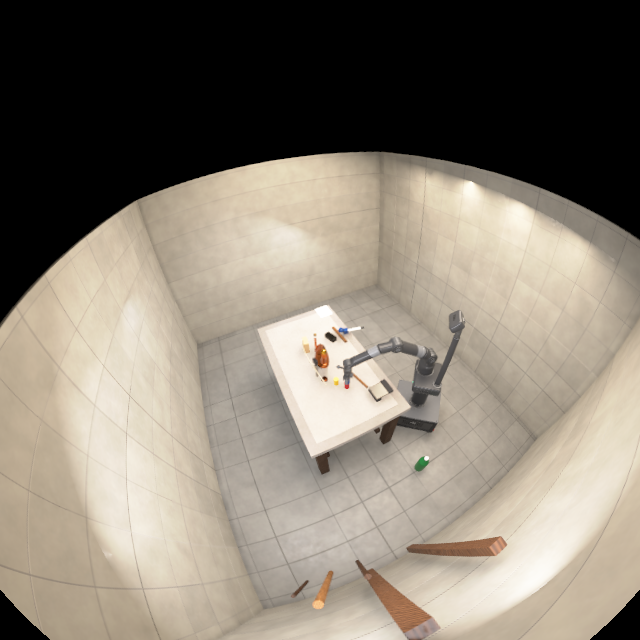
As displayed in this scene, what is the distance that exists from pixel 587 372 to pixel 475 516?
5.450ft

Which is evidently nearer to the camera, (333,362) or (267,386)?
(333,362)

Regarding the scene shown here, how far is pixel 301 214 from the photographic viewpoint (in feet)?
11.002

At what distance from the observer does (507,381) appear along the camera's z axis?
241.9 cm

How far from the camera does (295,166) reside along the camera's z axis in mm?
2900

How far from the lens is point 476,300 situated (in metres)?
2.625

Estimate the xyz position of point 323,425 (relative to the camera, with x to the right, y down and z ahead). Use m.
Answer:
(0.027, 0.828, 1.863)

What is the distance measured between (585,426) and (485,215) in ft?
7.105

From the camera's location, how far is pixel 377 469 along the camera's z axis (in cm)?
220.0

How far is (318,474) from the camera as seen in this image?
2.219 metres

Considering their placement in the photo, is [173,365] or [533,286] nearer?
[533,286]

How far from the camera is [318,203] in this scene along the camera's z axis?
3352mm

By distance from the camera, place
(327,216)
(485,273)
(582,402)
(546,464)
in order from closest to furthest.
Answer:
(546,464) → (582,402) → (485,273) → (327,216)

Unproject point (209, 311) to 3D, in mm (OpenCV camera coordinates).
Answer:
(-1693, -130, 3612)

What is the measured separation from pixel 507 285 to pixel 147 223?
4.249 m

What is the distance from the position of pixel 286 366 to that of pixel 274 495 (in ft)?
4.399

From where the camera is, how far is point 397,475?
83.41 inches

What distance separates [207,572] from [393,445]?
2129 mm

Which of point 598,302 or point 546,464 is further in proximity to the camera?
point 598,302

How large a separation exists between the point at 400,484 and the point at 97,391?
102.08 inches

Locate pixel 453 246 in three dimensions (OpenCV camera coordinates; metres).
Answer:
(1.629, -0.897, 2.693)

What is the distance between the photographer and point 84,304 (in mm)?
1030

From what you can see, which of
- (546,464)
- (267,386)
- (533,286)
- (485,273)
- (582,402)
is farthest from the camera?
(267,386)
